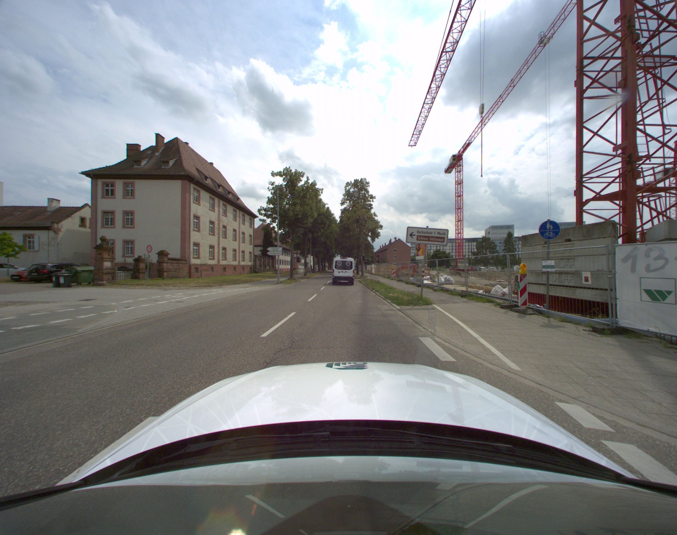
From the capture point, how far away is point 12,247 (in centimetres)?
2369

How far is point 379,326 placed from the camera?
6.69 metres

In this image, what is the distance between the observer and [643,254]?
17.1ft

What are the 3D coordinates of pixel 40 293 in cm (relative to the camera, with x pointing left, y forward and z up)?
(1677, 1402, -150)

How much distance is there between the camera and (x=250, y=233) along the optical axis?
164ft

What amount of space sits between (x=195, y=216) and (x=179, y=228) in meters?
2.76

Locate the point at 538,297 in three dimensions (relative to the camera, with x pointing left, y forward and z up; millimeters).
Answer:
(-8746, 11355, -1402)

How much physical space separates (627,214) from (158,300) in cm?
1875

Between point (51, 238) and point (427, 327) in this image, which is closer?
point (427, 327)

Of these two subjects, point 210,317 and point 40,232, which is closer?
point 210,317

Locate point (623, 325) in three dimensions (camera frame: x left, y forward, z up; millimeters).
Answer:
(-6171, 5575, -1296)

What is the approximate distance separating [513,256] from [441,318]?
381 cm

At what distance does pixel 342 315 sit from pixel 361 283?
18.7 m

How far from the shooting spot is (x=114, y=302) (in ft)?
36.4

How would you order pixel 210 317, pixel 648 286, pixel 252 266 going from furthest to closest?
pixel 252 266 → pixel 210 317 → pixel 648 286

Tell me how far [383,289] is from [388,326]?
11322 mm

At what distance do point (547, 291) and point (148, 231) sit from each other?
35891 mm

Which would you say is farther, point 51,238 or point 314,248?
point 314,248

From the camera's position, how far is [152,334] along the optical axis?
19.4 ft

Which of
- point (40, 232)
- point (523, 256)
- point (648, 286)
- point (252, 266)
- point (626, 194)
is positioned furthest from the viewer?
point (252, 266)

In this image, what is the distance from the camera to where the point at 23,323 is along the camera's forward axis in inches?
274

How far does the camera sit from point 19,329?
6.35 m

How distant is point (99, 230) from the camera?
2879 cm
